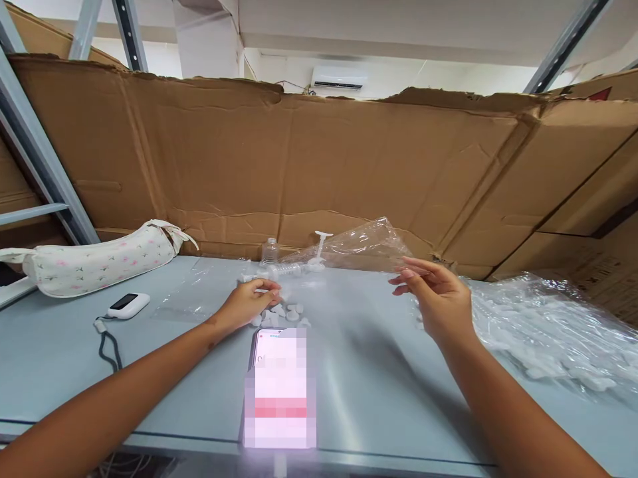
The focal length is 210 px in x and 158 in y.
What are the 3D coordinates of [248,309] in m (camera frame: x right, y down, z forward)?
(-0.101, 0.134, 0.287)

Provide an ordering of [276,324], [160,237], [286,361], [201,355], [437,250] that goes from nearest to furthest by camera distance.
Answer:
[201,355], [286,361], [276,324], [160,237], [437,250]

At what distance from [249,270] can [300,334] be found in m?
0.24

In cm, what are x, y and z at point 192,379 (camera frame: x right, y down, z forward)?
(-17.6, 26.3, 26.5)

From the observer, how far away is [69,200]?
0.35 meters

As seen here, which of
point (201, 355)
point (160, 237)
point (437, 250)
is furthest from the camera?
point (437, 250)

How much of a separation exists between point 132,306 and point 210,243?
0.802 ft

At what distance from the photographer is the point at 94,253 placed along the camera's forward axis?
0.30 metres

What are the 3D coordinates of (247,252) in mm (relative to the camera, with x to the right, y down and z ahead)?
(-187, 48, 522)

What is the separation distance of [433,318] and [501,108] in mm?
473

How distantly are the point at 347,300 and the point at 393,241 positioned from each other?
0.753 feet

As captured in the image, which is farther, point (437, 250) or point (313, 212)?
point (437, 250)

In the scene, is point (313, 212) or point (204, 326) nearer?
point (204, 326)

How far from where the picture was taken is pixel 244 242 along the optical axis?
0.51 meters

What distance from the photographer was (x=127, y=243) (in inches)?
13.44

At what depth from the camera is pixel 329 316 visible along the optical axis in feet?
1.33

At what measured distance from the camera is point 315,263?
526mm

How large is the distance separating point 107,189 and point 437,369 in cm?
76.0

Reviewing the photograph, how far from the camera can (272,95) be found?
0.35 metres

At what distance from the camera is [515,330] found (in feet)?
1.39

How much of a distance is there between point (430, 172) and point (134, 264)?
2.125ft

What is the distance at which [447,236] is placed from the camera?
568 mm

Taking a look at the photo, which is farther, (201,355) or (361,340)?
(361,340)
